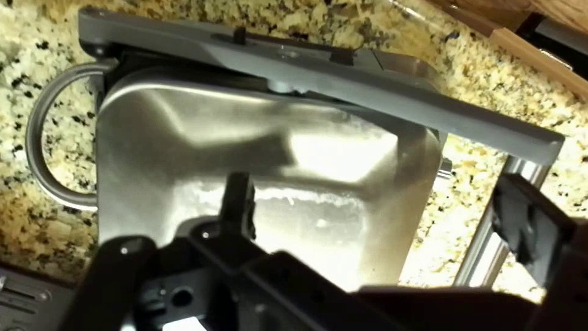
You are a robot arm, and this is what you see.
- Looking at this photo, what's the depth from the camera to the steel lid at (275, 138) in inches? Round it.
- 11 inches
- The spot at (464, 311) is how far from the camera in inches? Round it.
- 4 inches
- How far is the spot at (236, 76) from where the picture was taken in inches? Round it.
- 11 inches
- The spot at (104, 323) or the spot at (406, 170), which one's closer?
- the spot at (104, 323)
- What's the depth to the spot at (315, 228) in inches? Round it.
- 11 inches
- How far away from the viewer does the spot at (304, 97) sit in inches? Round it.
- 10 inches
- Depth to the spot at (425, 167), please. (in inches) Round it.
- 12 inches
